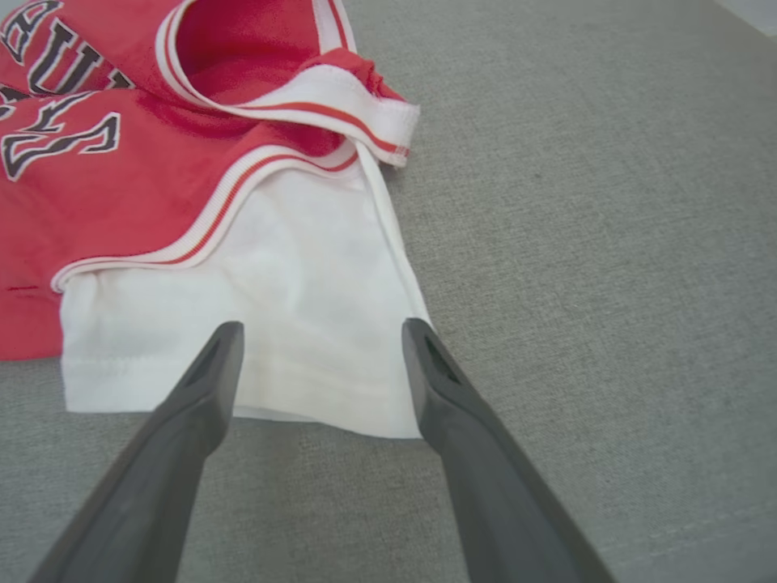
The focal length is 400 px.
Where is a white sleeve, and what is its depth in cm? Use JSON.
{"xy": [273, 285], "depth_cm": 14.6}
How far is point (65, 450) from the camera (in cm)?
15.4
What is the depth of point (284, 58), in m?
0.219
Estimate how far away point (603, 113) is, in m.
0.190
